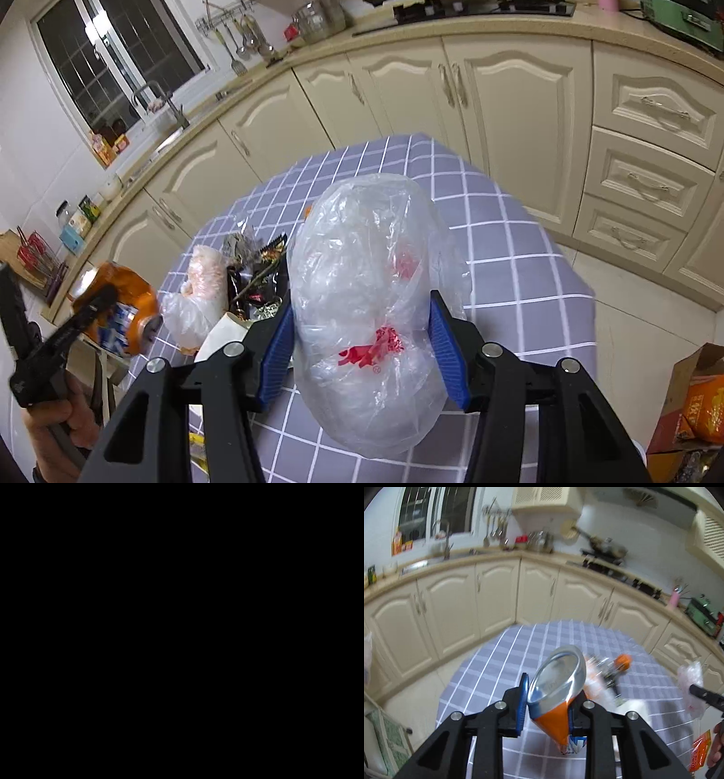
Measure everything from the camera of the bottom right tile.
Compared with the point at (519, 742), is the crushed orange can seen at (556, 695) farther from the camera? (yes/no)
No

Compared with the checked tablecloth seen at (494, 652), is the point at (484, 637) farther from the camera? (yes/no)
Yes

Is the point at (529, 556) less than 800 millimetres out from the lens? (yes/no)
No

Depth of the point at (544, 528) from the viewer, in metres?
The depth is 1.246 metres.

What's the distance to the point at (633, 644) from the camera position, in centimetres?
Depth: 40.1 centimetres.

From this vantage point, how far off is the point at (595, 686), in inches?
Roughly 7.6 inches.

